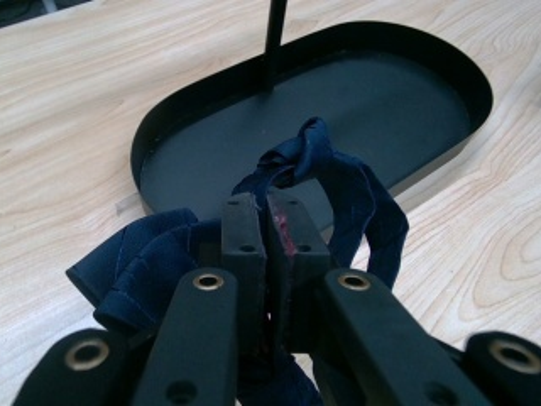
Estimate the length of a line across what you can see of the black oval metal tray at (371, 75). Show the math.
Real span ≈ 28.0 cm
Edge pixels: (134, 139), (490, 92)
Span in the image = √((490 − 134)² + (139 − 92)²) = 359 px
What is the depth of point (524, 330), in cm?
21.1
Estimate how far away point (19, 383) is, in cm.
19.3
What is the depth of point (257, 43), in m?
0.369
